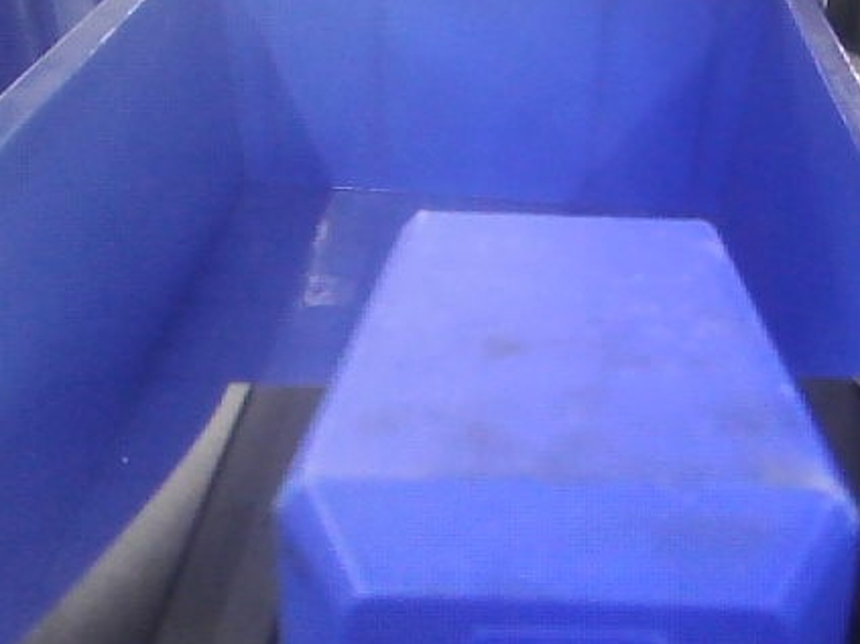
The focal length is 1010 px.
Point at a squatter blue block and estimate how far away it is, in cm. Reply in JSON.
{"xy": [564, 484], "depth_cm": 7.0}
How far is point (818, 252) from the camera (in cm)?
44.4
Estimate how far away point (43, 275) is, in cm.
39.1
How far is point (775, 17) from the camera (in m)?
0.558
